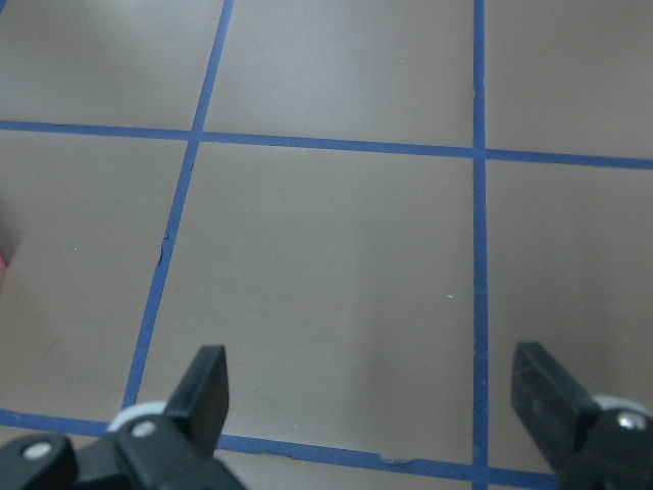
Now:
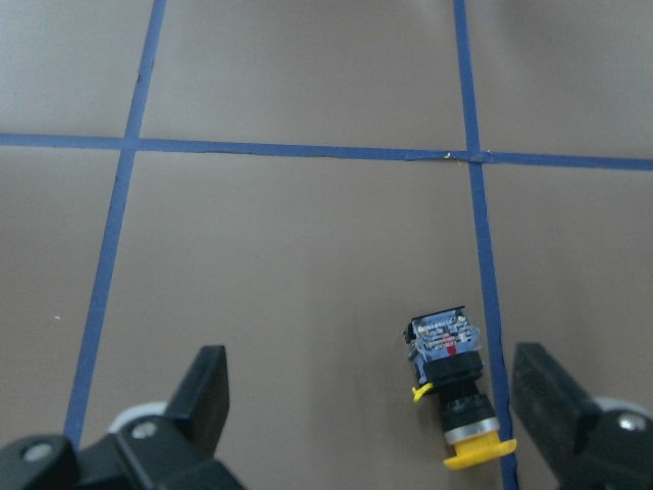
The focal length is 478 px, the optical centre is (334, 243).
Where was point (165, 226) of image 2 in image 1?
[522, 225]
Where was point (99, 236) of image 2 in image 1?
[468, 231]
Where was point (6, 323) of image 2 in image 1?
[409, 299]
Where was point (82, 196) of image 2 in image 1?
[447, 197]
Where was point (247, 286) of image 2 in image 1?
[601, 281]
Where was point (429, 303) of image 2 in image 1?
out of view
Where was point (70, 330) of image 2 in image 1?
[461, 308]
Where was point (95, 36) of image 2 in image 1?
[428, 54]
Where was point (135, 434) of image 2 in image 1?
on the gripper
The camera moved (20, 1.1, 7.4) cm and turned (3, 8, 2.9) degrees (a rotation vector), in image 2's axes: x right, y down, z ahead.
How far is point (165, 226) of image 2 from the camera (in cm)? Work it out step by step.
Same point in image 1: (522, 225)
Lens distortion: small
With the camera's turn undone = (522, 225) rotated by (-3, -8, -2.9) degrees = (448, 243)
Shift in x = 448 - 165 = 283 px
Pixels from centre = 448 - 334 = 114 px
Depth = (focal length * move right - pixels from centre * move ahead) / shift = (478 * 20 - 114 * 7.4) / 283 = (9560 - 843.6) / 283 = 8716.4 / 283 = 30.8 cm
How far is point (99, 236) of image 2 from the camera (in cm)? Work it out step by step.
Same point in image 1: (468, 231)
Lens distortion: small
With the camera's turn undone = (468, 231) rotated by (-3, -8, -2.9) degrees = (398, 251)
Shift in x = 398 - 99 = 299 px
Pixels from centre = 398 - 334 = 64 px
Depth = (focal length * move right - pixels from centre * move ahead) / shift = (478 * 20 - 64 * 7.4) / 299 = (9560 - 473.6) / 299 = 9086.4 / 299 = 30.4 cm
